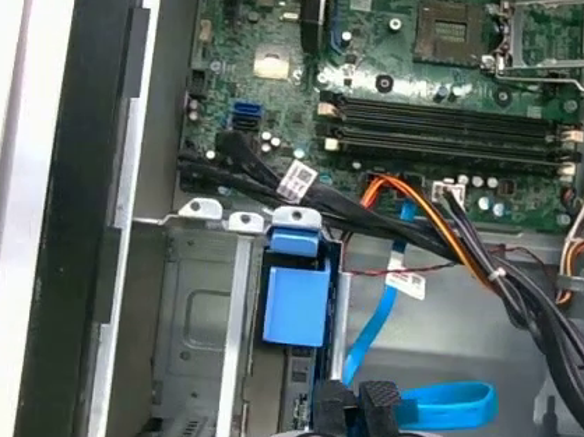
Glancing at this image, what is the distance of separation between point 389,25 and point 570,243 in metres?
0.172

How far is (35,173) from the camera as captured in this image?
1.191 ft

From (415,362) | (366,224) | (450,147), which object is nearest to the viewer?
(366,224)

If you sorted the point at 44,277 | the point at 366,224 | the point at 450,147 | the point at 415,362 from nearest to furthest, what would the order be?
the point at 44,277 → the point at 366,224 → the point at 450,147 → the point at 415,362

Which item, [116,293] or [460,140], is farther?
[460,140]

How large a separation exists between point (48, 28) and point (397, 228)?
26.7cm

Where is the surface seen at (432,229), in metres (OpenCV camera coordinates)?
(0.075, 0.006, 0.294)

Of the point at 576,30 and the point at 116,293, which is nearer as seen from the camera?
the point at 116,293

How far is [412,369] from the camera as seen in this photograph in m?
0.352

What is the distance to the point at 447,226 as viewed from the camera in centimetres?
28.3

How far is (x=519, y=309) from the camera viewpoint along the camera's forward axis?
0.274 m

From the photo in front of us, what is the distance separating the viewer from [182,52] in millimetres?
318

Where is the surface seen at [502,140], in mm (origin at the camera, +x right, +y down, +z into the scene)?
(128, -48, 330)

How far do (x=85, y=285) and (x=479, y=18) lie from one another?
0.283 m

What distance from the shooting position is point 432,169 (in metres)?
0.330

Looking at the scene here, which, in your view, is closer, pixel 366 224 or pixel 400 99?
pixel 366 224

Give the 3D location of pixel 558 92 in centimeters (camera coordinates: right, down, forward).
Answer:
(16.7, -7.9, 33.5)

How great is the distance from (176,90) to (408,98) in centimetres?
14.0

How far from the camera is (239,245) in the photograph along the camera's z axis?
0.200 m

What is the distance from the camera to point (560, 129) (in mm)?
323

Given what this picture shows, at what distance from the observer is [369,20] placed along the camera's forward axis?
13.45 inches

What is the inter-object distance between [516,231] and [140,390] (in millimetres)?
240

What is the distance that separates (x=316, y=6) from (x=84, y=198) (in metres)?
0.157
